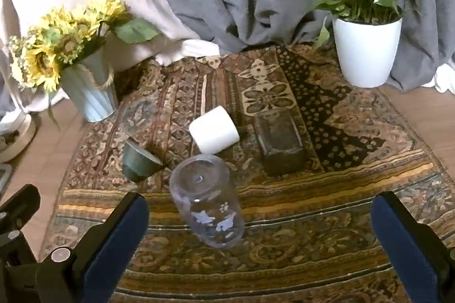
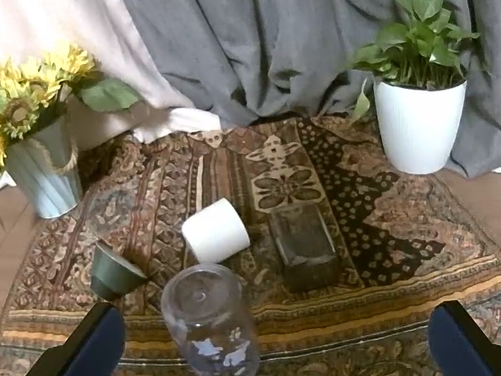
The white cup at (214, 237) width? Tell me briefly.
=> My estimate is 7.1 centimetres.
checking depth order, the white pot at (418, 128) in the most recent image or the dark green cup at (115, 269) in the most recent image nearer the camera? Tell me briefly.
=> The dark green cup is the nearer one.
